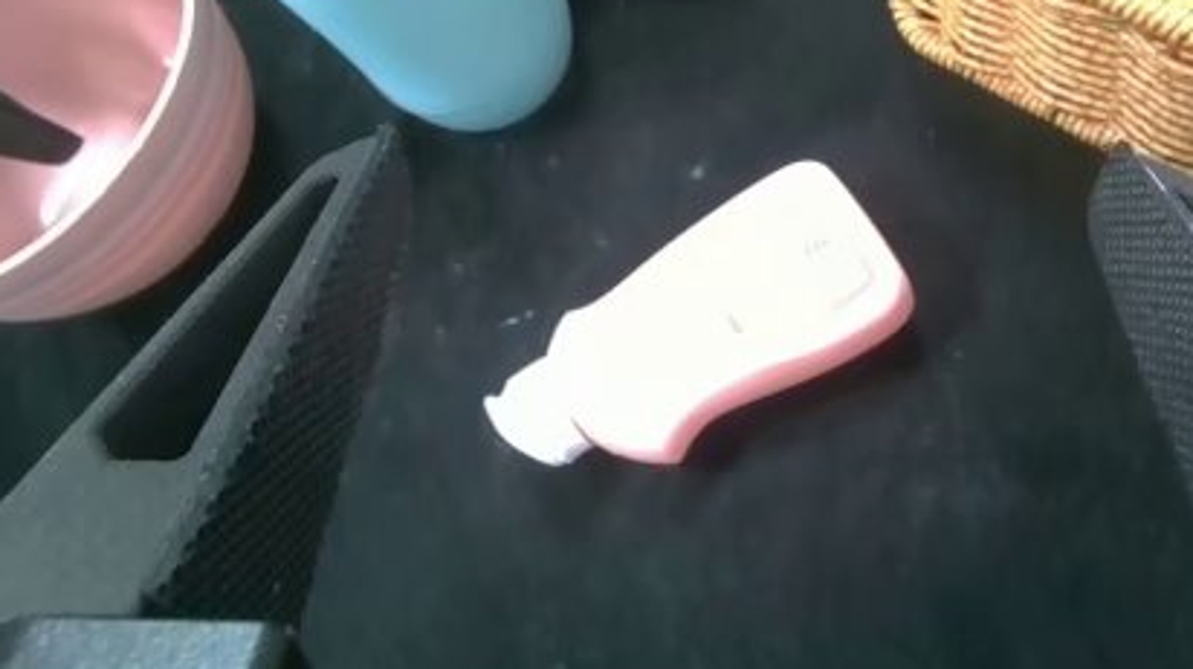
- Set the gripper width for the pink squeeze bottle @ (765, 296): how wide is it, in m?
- 0.046 metres
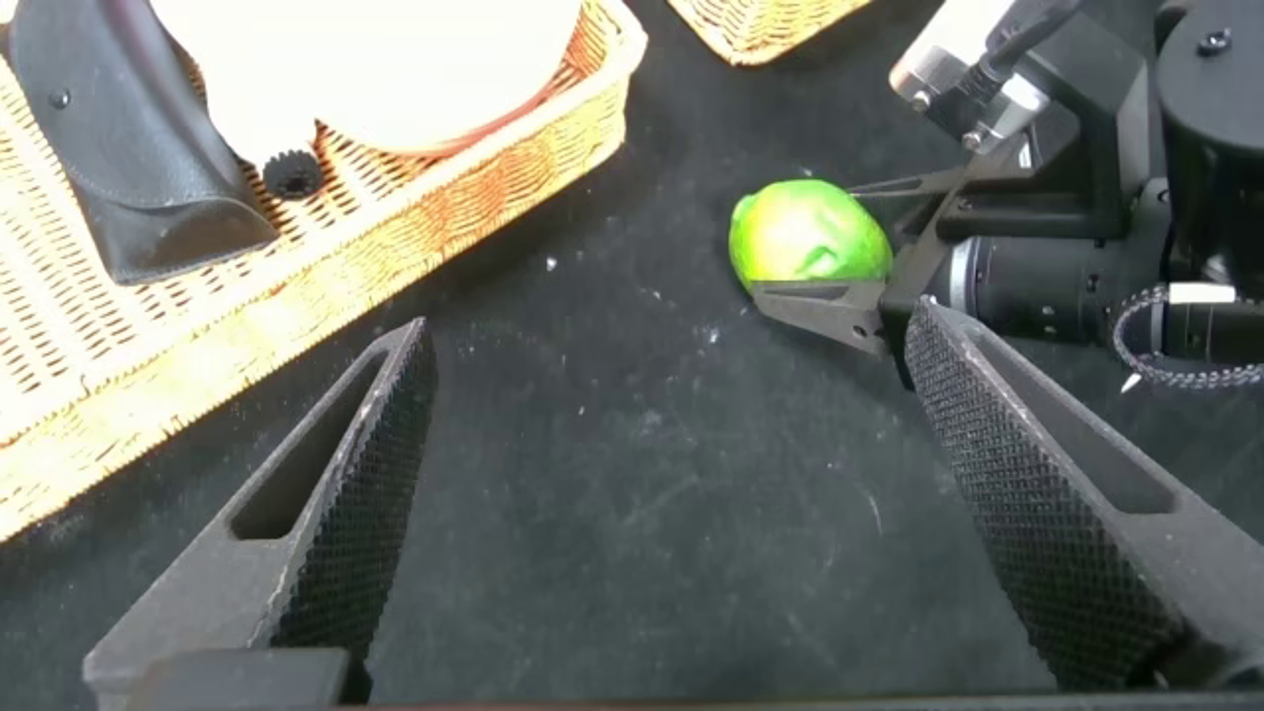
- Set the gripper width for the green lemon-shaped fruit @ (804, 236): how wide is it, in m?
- 0.048 metres
